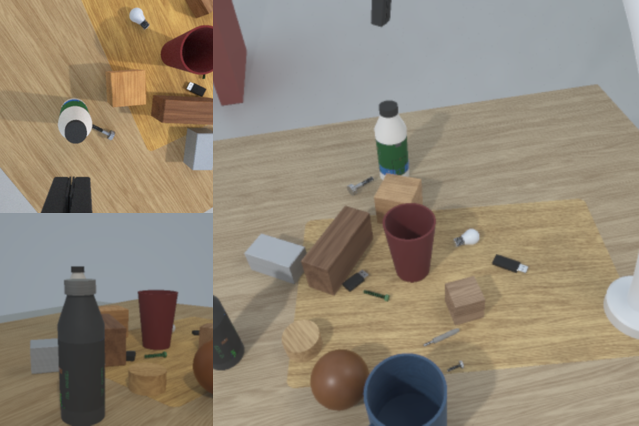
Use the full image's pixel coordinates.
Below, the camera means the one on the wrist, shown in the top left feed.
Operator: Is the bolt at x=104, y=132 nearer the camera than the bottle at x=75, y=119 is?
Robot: No.
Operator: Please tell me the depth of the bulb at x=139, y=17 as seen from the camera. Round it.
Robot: About 39 cm from the camera.
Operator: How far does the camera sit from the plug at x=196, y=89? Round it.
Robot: Close to 45 cm.
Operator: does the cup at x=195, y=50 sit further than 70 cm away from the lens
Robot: No.
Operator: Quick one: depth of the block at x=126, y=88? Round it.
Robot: Close to 38 cm.
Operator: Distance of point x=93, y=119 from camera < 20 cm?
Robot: No.
